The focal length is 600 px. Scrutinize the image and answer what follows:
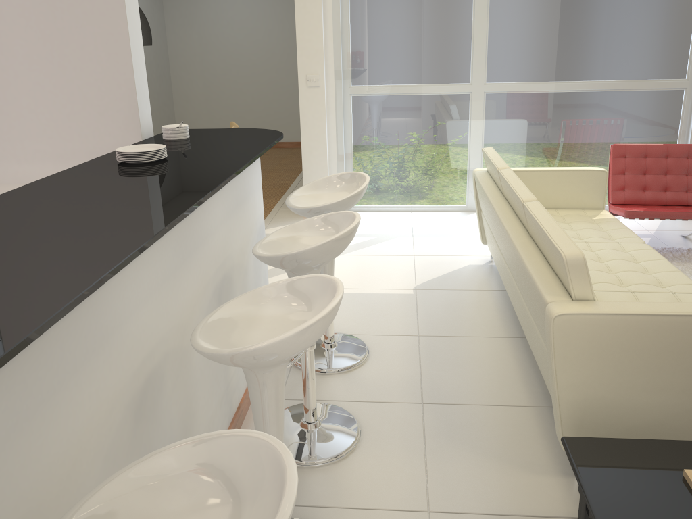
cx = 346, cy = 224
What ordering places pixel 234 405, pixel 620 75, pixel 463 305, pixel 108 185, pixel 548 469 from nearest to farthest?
pixel 108 185
pixel 548 469
pixel 234 405
pixel 463 305
pixel 620 75

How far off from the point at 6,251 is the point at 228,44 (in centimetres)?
894

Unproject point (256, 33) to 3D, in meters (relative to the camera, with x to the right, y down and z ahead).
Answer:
(-1.45, -3.10, 9.72)

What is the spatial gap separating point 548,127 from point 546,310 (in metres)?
4.01

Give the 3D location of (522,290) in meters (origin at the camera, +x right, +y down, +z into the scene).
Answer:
(0.86, 0.33, 2.92)

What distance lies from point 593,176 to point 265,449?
395 centimetres

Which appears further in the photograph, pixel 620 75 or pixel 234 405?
pixel 620 75

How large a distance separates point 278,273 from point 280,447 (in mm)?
3572

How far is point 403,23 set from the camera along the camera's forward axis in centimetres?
566

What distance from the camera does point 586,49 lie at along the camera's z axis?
5578 millimetres

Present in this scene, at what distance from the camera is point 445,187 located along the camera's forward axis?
608 centimetres

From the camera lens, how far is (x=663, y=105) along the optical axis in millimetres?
5664

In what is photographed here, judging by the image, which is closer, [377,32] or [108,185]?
[108,185]

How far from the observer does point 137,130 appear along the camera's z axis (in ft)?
10.4

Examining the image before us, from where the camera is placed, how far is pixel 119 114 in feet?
10.3

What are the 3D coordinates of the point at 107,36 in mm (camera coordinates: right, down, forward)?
(-1210, -951, 3038)

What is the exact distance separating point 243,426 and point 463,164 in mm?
3943

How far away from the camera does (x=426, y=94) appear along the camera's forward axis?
19.1ft

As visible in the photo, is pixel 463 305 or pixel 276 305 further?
pixel 463 305

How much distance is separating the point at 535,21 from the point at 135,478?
5.46m

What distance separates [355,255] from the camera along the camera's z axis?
4942mm

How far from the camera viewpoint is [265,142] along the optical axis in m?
2.99

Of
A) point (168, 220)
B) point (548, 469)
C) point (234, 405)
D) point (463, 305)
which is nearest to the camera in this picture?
point (168, 220)
